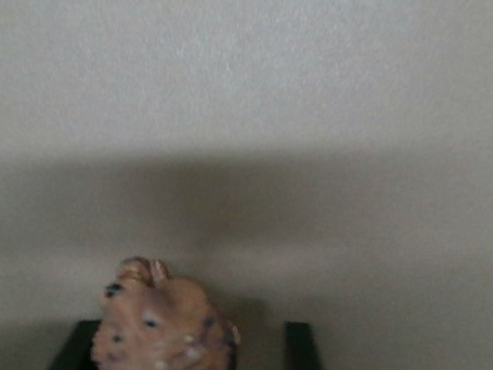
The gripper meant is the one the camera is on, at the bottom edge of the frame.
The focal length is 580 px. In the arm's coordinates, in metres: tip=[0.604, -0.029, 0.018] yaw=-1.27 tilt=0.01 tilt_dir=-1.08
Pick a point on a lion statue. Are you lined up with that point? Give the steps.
Lion statue: at (167, 330)
Where the gripper would land: (192, 353)
Offset right in the image ≈ -0.003 m
Offset up in the image ≈ 0.024 m
Image right, in the arm's axes = (cos(yaw), sin(yaw)) = (cos(-1.27), sin(-1.27)) = (0.296, -0.955)
Image up, in the arm's axes = (-sin(yaw), cos(yaw)) = (0.955, 0.296)
Move = offset right · image right + offset up · image up = -0.003 · (0.296, -0.955) + 0.024 · (0.955, 0.296) = (0.022, 0.010) m
Target = tip + move = (0.604, -0.029) + (0.022, 0.010) = (0.626, -0.019) m
Length of the move = √(0.022² + 0.010²) = 0.024 m
Lined up (within 0.02 m)? 0.024 ≥ 0.02, so no
